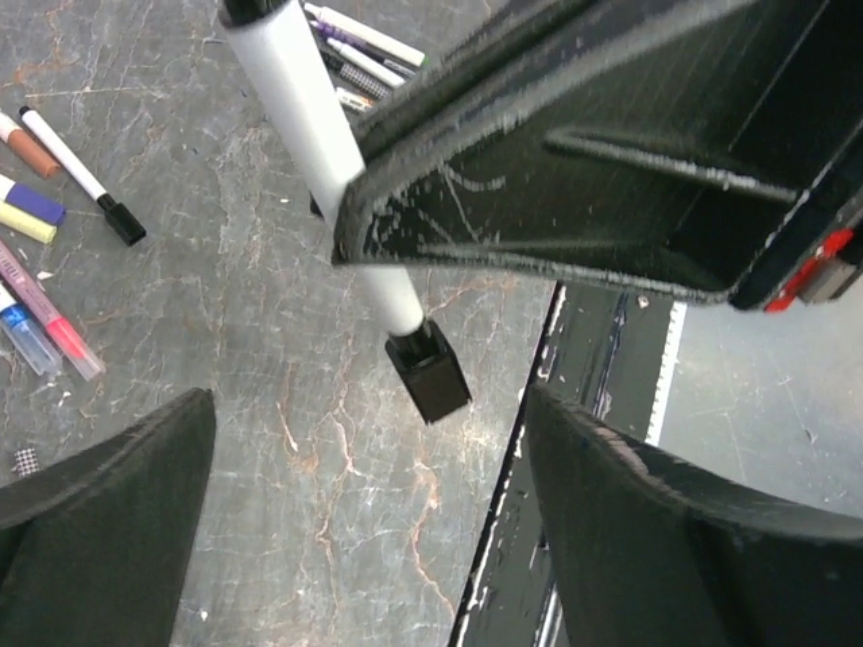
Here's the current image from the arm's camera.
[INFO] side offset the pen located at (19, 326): Left by 0.199m.
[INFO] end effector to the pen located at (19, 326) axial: 0.128m.
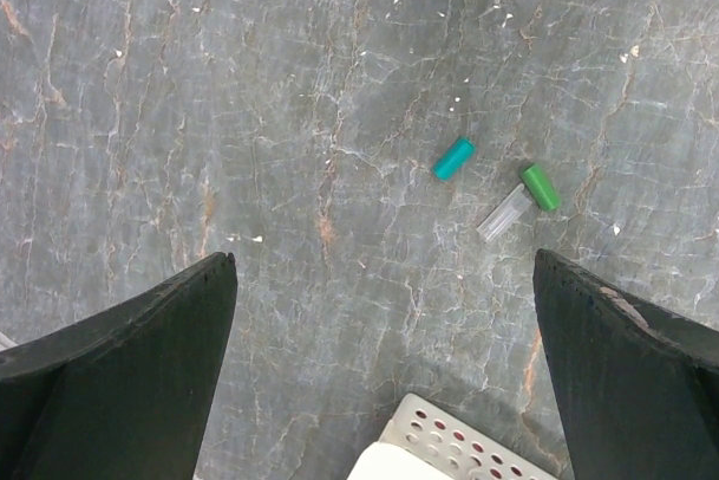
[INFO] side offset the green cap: Right by 0.094m.
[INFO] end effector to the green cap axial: 0.135m.
